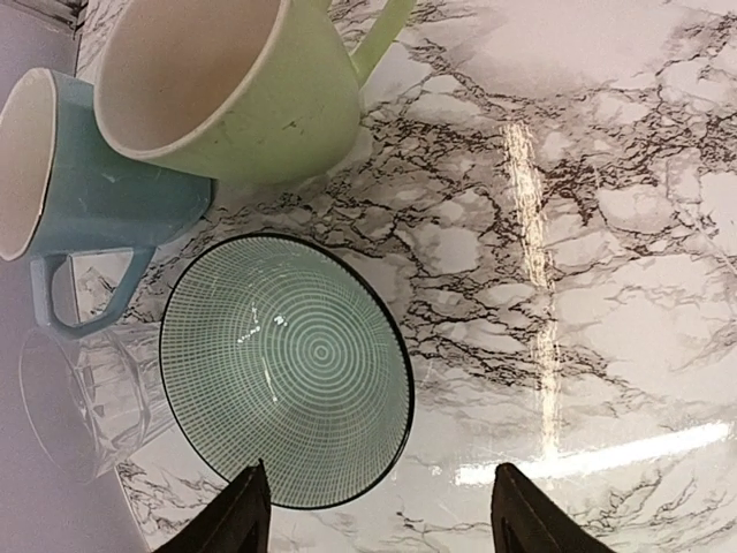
### Estimate the true distance between the spot at (413, 425) and the spot at (509, 105). (Unit: cm) Format: JSON
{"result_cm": 16.3}

### Estimate the true distance between the spot at (370, 264) and the spot at (245, 320). (Unit: cm) Format: JSON
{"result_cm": 6.6}

### Estimate the true distance between the spot at (390, 180) and the spot at (227, 376). (Unit: cm) Format: JSON
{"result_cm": 12.3}

### Is the separation between the spot at (413, 425) and the camera under 40 cm? Format: JSON
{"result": true}

### Please tell me the depth of the spot at (227, 376) as seen from the camera. (Unit: cm) Format: JSON
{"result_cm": 17.6}

### i need the depth for the spot at (509, 105)
(Unit: cm) Format: JSON
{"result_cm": 16.2}

### The spot at (370, 264) is less than 26 cm from camera, true? Format: JSON
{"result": true}

